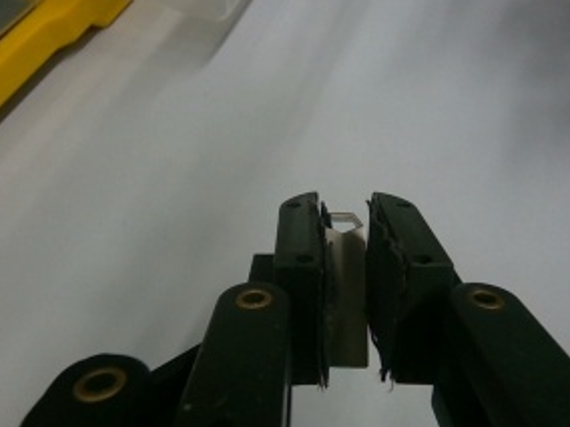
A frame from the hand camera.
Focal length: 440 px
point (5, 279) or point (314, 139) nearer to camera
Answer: point (5, 279)
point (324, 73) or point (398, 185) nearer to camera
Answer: point (398, 185)
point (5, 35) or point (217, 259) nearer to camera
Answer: point (217, 259)
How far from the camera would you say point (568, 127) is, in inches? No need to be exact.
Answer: 8 in
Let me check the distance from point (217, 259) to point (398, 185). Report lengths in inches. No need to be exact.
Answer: 3 in
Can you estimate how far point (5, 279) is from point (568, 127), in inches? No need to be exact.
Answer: 10 in
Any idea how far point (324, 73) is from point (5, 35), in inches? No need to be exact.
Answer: 6 in
